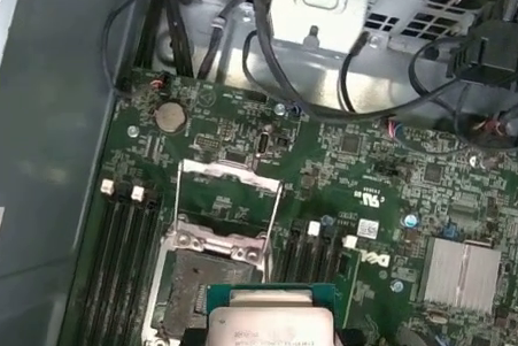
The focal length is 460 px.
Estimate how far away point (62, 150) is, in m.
0.256
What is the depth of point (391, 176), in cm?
30.5
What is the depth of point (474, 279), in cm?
29.0
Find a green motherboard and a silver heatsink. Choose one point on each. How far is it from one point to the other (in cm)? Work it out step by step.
Green motherboard: pixel (428, 241), depth ≈ 29.9 cm
Silver heatsink: pixel (462, 270), depth ≈ 29.1 cm
Difference in the image plane ≈ 2.5 cm
Depth difference = 29.9 − 29.1 = 0.8 cm
Distance = √(difference in the image plane² + depth difference²) = √(2.5² + 0.8²) = 2.6 cm
